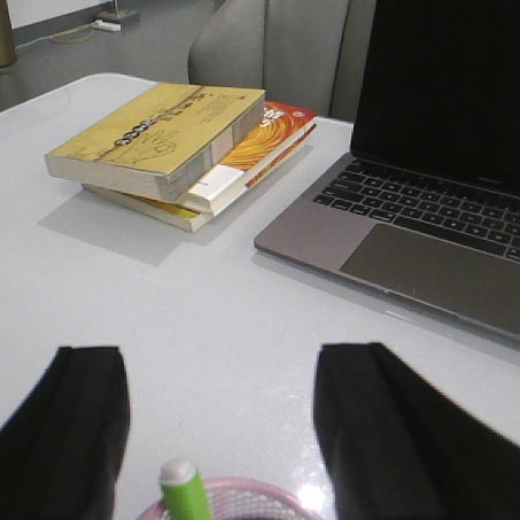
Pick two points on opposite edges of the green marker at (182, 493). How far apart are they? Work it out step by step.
True span ≈ 1.5 cm
Endpoints: (163, 500), (203, 487)
Span in pixels = √((203 - 163)² + (500 - 487)²) = 42 px
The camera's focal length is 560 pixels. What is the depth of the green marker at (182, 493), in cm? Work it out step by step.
Depth = focal length · true span / span in pixels = 560 · 1.5 / 42 = 20.0 cm
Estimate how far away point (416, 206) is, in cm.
56.6
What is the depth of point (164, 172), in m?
0.505
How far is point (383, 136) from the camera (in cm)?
62.6
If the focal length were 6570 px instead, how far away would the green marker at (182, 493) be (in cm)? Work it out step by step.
Depth = focal length · true span / span in pixels = 6570 · 1.5 / 42 = 234.6 cm
